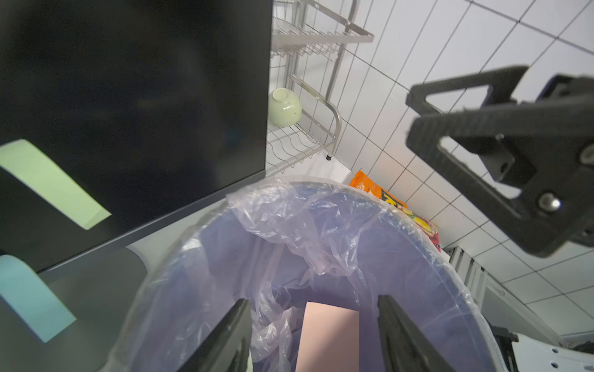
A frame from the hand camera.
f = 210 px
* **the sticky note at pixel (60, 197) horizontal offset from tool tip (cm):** 16.8 left
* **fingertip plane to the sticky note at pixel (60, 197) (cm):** 6.3
